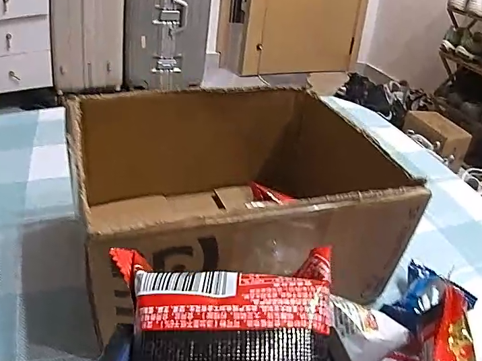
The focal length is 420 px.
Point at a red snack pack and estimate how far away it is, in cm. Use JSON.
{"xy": [224, 345], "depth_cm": 10.3}
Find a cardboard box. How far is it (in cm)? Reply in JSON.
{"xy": [437, 129], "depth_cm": 149.9}
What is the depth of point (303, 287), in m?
0.11
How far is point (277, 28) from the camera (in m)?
2.21
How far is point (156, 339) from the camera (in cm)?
10.5
